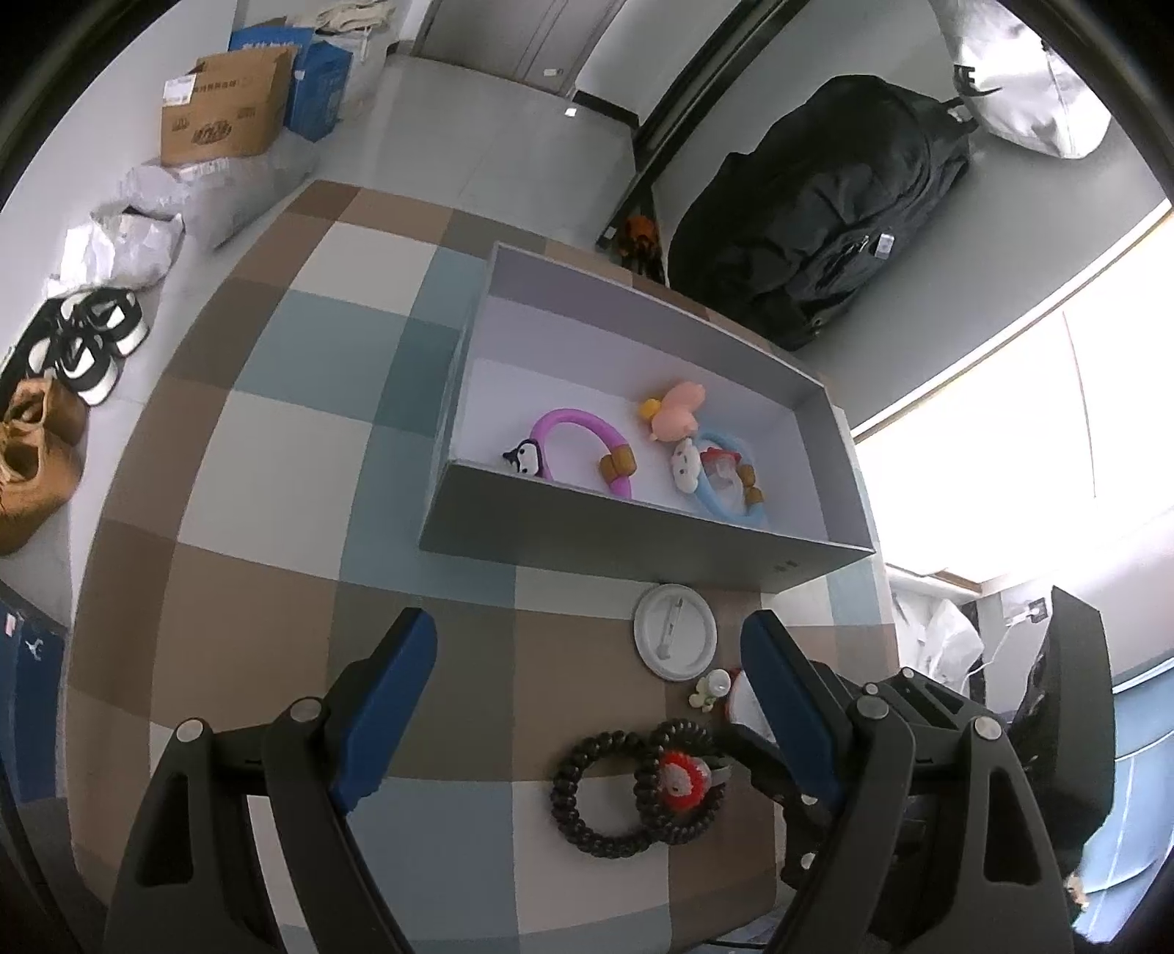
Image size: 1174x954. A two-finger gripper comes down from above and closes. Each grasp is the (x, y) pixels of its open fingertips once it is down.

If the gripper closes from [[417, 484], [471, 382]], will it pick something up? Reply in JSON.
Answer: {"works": false, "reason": "too_narrow"}

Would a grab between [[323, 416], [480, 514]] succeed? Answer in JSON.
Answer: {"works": false, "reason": "finger_hits_object"}

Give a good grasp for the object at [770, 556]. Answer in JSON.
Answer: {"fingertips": [[398, 312], [530, 386]]}

